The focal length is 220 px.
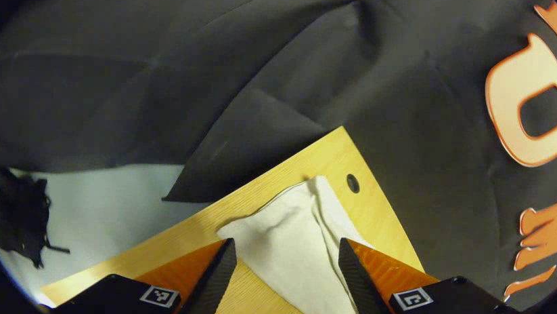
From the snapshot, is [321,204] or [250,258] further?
[321,204]

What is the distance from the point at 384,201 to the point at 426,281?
0.46m

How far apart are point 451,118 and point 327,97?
0.903 feet

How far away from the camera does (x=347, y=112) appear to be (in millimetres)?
454

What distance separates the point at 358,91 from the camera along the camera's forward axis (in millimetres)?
415

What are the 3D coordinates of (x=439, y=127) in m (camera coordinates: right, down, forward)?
(0.317, -0.065, 0.338)

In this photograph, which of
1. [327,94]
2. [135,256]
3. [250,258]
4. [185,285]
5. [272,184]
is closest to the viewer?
[185,285]

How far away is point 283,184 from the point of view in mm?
326

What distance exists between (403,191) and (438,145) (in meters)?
0.16

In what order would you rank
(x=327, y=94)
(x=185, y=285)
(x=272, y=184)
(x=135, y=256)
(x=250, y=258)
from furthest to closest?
(x=327, y=94)
(x=272, y=184)
(x=250, y=258)
(x=135, y=256)
(x=185, y=285)

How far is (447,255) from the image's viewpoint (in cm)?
39.1

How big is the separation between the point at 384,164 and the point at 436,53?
302 millimetres

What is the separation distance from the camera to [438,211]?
39.5 centimetres

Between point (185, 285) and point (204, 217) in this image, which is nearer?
point (185, 285)

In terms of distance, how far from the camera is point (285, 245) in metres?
0.25

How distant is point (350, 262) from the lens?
0.366 ft

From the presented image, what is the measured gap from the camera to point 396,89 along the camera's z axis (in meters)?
0.36

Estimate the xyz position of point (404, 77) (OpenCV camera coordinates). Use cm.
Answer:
(24.2, -17.4, 34.2)

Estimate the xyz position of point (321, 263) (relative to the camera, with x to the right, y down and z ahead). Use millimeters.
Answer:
(58, 169, 265)

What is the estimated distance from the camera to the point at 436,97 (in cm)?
31.9

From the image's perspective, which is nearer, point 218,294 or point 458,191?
point 218,294

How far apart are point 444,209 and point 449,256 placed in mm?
178

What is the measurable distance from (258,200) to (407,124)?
33.8 centimetres
